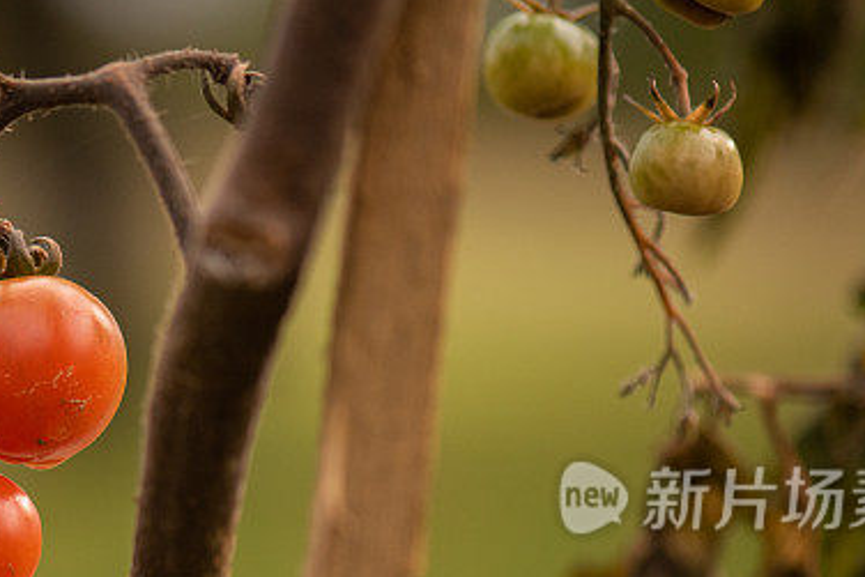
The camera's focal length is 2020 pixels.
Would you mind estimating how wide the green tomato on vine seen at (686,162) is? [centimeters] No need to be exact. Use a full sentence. The estimated width of the green tomato on vine seen at (686,162) is 2 centimeters.
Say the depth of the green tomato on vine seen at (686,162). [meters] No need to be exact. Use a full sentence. Seen from the camera, the green tomato on vine seen at (686,162) lies at a depth of 0.31 meters.
